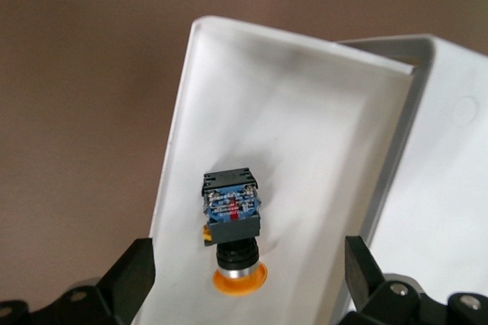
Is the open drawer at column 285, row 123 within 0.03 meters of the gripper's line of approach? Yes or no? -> no
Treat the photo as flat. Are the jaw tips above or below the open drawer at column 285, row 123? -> below
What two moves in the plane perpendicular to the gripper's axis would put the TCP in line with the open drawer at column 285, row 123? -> 0.022 meters right and 0.053 meters up
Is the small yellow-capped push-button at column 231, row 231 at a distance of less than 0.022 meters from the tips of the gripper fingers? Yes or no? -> no
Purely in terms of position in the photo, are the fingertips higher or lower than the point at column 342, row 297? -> higher
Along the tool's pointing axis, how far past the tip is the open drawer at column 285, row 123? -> 0.066 meters
